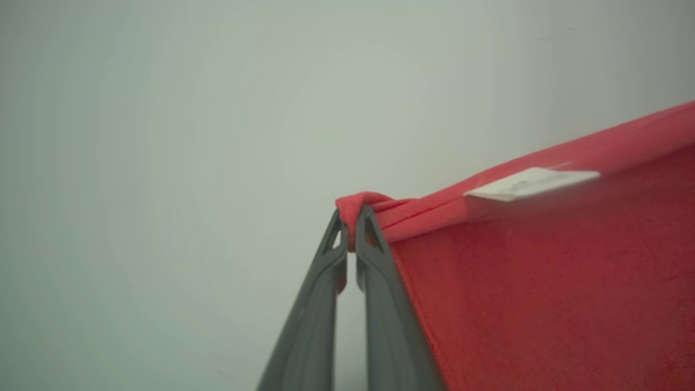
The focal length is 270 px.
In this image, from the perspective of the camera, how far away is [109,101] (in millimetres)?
419

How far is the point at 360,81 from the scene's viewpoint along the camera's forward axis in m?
0.46

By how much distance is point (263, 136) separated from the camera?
1.494 feet

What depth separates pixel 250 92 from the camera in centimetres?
43.5

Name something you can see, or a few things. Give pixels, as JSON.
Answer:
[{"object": "red hem", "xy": [361, 200]}]
